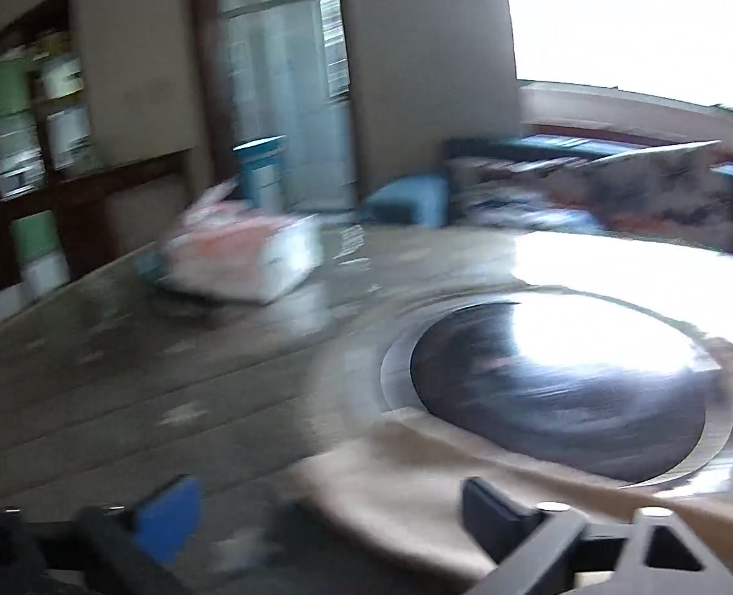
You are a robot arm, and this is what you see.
Query: Looking at this photo, is pixel (300, 7) or the round black hob at (557, 385) farther from where the picture was taken?
Result: The farther one is pixel (300, 7).
Query: Does the camera see pixel (145, 143) from a shorter distance than the tissue pack at (239, 258)?
Result: No
Query: How much distance separates the camera from pixel (286, 512)? (in feet)
Result: That's 0.6 ft.
Query: nearer the camera? pixel (112, 309) or pixel (565, 58)
Result: Pixel (112, 309) is in front.
Query: am i right that pixel (296, 110) is further from camera than pixel (436, 2)
Result: Yes
